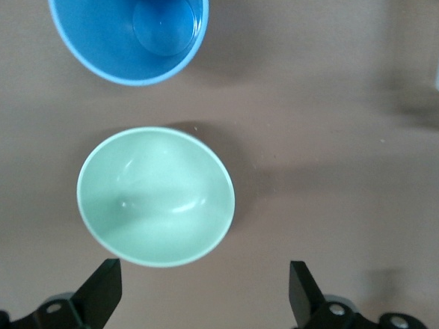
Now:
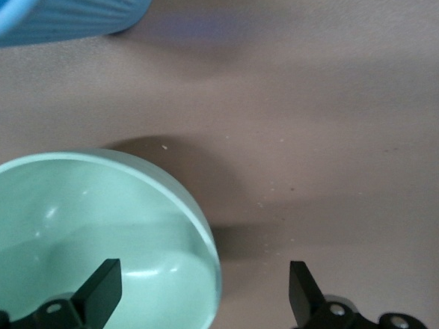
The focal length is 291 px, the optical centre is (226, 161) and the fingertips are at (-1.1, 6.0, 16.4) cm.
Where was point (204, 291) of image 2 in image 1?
[222, 217]
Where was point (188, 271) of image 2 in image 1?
[211, 205]
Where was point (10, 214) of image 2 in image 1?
[106, 168]
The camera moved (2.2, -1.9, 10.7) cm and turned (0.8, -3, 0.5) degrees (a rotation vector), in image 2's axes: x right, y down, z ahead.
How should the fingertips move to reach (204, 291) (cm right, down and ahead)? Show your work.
Same point in image 1: (222, 217)
Lens distortion: small
With the camera's turn undone = (222, 217) rotated by (-0.8, 3, -0.5) degrees = (238, 221)
Disparity in y = 221 - 291 = -70 px
Pixels from centre = 221 - 161 = 60 px
Depth = (focal length * move down - pixels from centre * move ahead) / disparity = (291 * (-1.9) - 60 * 10.7) / (-70) = (-552.9 - 642) / (-70) = -1194.9 / (-70) = 17.1 cm
Right of the camera = (x - centre x) * depth / focal length = (204 - 226) * 17.1 / 291 = -1.3 cm
Down from the camera = (y - centre y) * depth / focal length = (291 - 161) * 17.1 / 291 = 7.6 cm
Offset = (right, down, depth) - fingertips = (-1.3, 7.6, 17.1) - (-1.1, 6.0, 16.4) = (-0.2, 1.6, 0.7) cm
Would closing now pinch that exact spot? no
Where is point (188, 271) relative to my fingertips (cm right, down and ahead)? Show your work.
Same point in image 1: (211, 205)
Lens distortion: small
With the camera's turn undone = (211, 205) rotated by (-0.8, 3, -0.5) degrees = (227, 209)
Disparity in y = 209 - 271 = -62 px
Pixels from centre = 209 - 161 = 48 px
Depth = (focal length * move down - pixels from centre * move ahead) / disparity = (291 * (-1.9) - 48 * 10.7) / (-62) = (-552.9 - 513.6) / (-62) = -1066.5 / (-62) = 17.2 cm
Right of the camera = (x - centre x) * depth / focal length = (188 - 226) * 17.2 / 291 = -2.2 cm
Down from the camera = (y - centre y) * depth / focal length = (271 - 161) * 17.2 / 291 = 6.5 cm
Offset = (right, down, depth) - fingertips = (-2.2, 6.5, 17.2) - (-1.1, 6.0, 16.4) = (-1.1, 0.5, 0.8) cm
Would closing now pinch that exact spot? maybe
